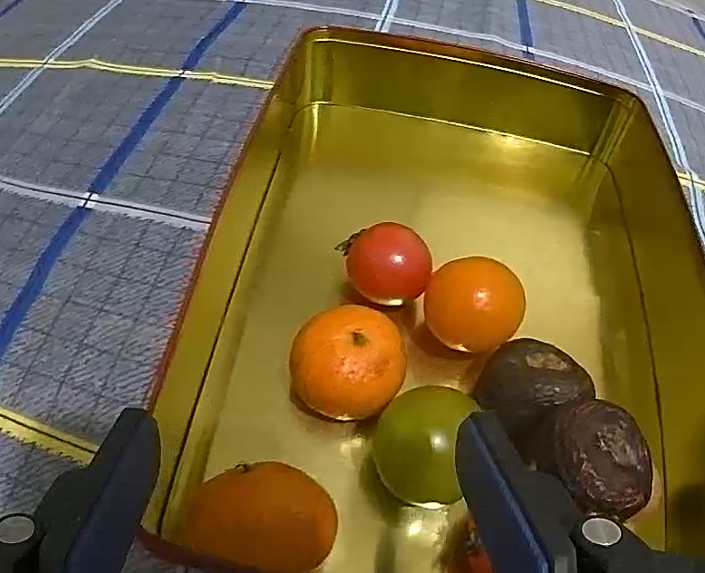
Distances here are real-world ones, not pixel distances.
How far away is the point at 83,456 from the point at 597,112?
0.929 feet

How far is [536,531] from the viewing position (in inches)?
3.07

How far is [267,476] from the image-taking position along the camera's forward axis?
5.52 inches

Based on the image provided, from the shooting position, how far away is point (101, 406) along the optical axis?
7.12 inches

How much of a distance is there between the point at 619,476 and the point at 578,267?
12.4 centimetres

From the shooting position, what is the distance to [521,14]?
39.6 centimetres

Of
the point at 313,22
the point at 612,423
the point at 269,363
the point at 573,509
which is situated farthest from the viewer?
the point at 313,22

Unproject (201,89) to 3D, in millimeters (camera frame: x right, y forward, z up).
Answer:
(-85, 294, 112)

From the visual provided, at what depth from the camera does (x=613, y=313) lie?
0.226m

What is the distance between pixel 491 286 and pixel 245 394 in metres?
0.093

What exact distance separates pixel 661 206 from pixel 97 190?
0.854ft

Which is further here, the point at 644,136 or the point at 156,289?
the point at 644,136

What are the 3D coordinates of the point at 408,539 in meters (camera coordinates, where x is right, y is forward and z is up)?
(0.019, 0.165, -0.081)

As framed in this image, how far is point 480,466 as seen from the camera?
4.05 inches

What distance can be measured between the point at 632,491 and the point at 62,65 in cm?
37.3

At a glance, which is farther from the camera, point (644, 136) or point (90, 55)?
point (90, 55)

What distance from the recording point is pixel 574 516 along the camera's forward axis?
0.268ft

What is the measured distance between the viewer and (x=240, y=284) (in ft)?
0.693

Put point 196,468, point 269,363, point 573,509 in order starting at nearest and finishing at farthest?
point 573,509
point 196,468
point 269,363

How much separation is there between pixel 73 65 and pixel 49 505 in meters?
0.317

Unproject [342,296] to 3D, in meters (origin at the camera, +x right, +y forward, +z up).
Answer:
(-0.004, 0.218, -0.004)

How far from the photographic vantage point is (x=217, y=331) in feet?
0.626
